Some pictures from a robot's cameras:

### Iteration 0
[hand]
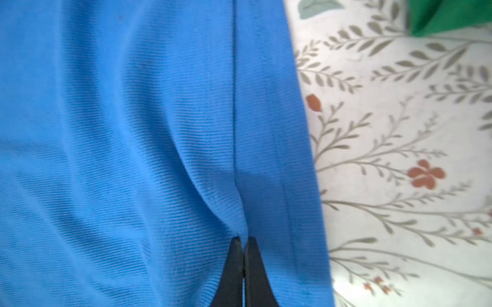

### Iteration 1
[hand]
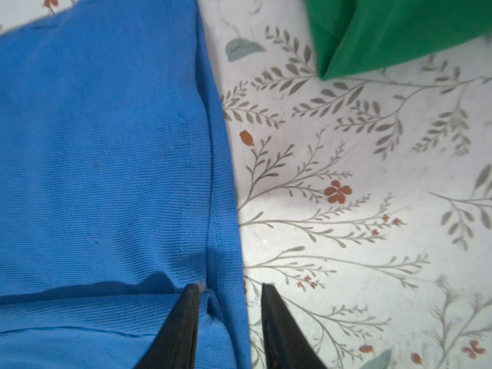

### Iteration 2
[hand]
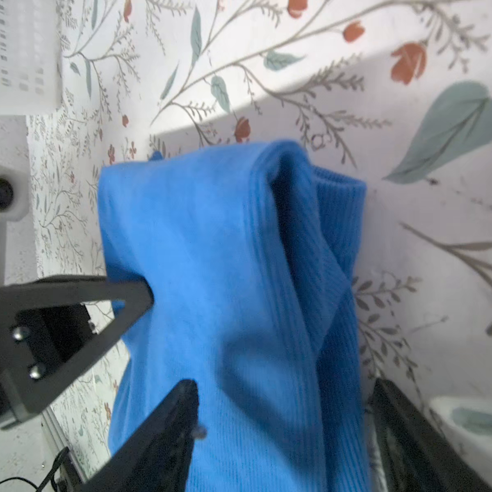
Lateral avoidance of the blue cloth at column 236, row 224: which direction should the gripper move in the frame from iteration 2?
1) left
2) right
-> 2) right
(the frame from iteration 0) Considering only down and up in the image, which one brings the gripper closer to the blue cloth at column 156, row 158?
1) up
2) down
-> 1) up
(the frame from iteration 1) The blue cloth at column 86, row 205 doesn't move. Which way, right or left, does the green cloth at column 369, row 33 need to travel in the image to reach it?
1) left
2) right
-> 1) left
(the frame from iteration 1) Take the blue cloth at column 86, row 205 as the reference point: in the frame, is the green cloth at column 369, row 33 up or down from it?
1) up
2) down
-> 1) up
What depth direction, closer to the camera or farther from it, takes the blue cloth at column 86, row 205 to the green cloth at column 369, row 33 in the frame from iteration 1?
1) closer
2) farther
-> 1) closer
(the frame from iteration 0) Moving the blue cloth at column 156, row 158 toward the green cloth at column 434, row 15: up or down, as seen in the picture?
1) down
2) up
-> 2) up
